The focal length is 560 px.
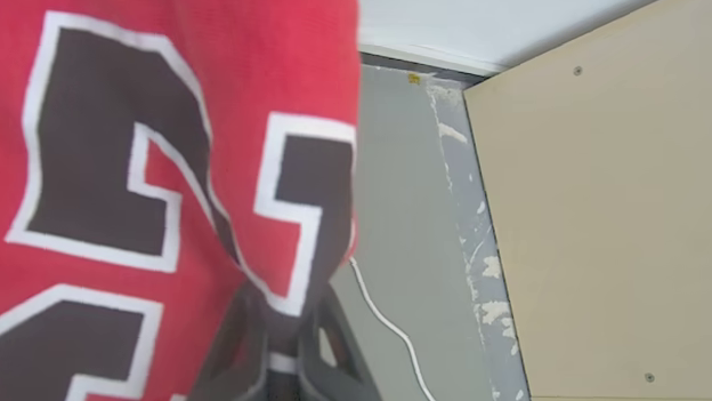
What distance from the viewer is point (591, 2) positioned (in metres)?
0.763

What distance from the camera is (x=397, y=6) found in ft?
2.333

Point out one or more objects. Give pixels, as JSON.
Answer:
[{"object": "thin white cable", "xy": [421, 385]}]

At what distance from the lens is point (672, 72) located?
741mm

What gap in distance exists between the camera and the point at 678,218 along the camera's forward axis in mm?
713

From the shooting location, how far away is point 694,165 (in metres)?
0.708

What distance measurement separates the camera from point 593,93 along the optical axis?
0.821 meters

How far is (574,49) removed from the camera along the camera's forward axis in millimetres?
841

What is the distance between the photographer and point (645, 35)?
0.772m
